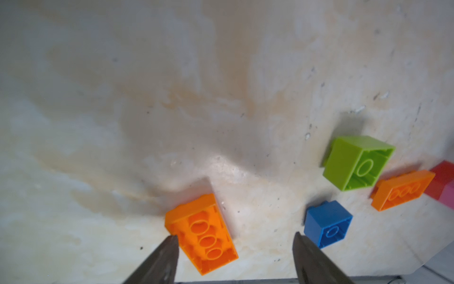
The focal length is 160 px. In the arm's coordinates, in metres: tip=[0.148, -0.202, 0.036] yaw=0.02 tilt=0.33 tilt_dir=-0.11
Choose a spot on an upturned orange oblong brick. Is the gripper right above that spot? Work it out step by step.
Upturned orange oblong brick: at (201, 233)
Where the gripper would land: (225, 219)
Offset right in the image ≈ -0.017 m
Offset up in the image ≈ -0.004 m
Image right, in the arm's axes = (cos(yaw), sin(yaw)) = (cos(0.02), sin(0.02)) = (1.000, 0.020)
Image up, in the arm's axes = (-sin(yaw), cos(yaw)) = (-0.020, 1.000)
Move = offset right * image right + offset up * image up = -0.017 * (1.000, 0.020) + (-0.004) * (-0.020, 1.000) = (-0.017, -0.004) m
New position = tip + move = (0.148, -0.202) + (-0.017, -0.004) = (0.131, -0.206) m
Distance to move = sqrt((-0.017)^2 + (-0.004)^2) = 0.017 m
Lined up (within 0.02 m)? 0.017 < 0.02, so yes
